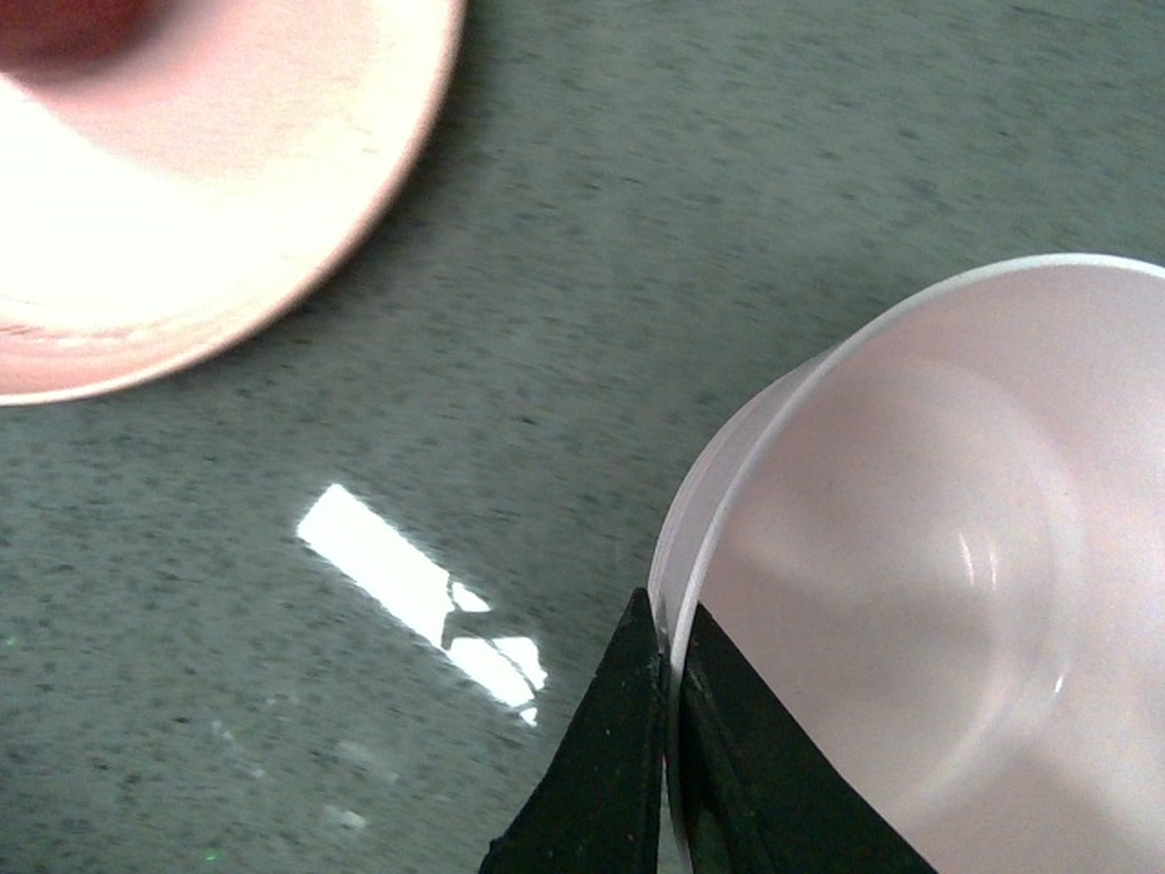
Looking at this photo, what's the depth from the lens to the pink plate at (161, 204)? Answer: approx. 199 millimeters
